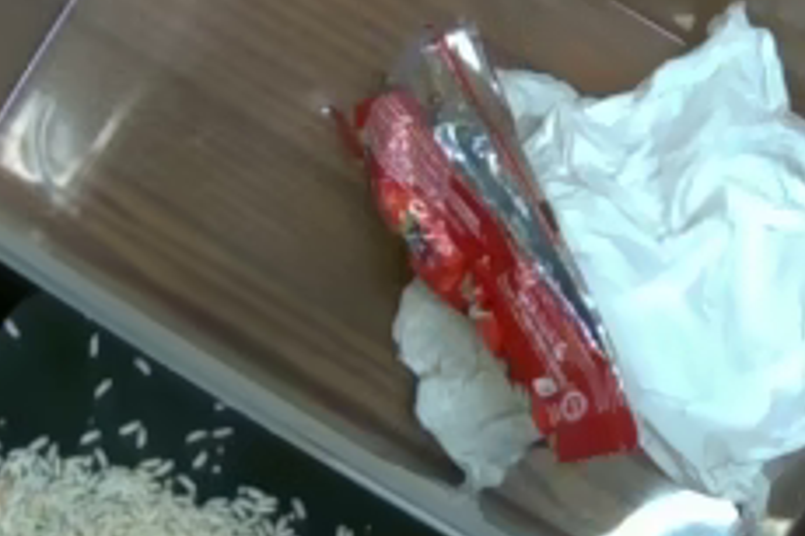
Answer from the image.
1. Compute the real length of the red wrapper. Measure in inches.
~4.8 inches
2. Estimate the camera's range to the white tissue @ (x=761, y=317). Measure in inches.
~13.7 inches
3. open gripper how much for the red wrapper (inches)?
~1.6 inches
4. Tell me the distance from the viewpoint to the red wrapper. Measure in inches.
~12.8 inches
